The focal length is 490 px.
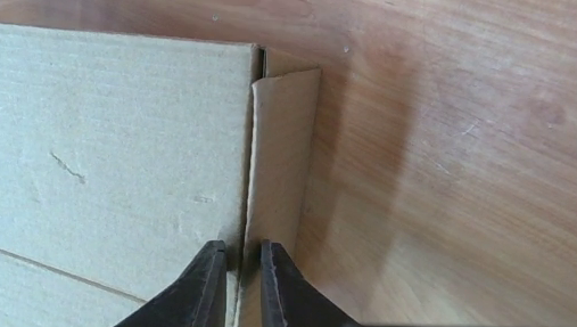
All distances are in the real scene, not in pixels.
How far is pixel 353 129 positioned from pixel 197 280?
8.5 centimetres

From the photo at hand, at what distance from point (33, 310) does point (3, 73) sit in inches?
3.58

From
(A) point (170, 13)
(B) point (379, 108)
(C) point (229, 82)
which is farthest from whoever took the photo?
(A) point (170, 13)

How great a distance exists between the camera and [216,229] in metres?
0.15

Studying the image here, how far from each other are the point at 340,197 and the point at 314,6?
6.7 centimetres

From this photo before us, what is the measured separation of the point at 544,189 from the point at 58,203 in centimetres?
15.3

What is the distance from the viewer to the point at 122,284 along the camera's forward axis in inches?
6.44

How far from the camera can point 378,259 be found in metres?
0.17

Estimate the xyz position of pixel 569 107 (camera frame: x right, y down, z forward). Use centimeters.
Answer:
(6.8, -1.3, 12.6)

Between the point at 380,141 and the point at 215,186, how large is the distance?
0.06 m

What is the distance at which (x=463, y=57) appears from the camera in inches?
5.56

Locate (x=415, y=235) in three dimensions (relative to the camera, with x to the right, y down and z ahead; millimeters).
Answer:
(40, 23, 158)

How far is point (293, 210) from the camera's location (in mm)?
177

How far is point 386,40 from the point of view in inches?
6.16

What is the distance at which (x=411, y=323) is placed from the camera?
167 millimetres

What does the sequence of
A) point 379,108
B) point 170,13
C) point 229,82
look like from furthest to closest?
point 170,13 → point 379,108 → point 229,82

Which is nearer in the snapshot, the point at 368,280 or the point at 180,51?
the point at 180,51

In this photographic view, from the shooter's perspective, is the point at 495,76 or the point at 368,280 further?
the point at 368,280

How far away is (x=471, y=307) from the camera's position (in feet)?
0.49

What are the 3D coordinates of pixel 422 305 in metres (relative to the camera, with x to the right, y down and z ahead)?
(0.043, 0.046, 0.159)

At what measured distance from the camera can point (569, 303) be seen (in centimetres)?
13.1

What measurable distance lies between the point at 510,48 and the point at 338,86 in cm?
5.5

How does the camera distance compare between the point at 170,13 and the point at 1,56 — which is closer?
the point at 1,56
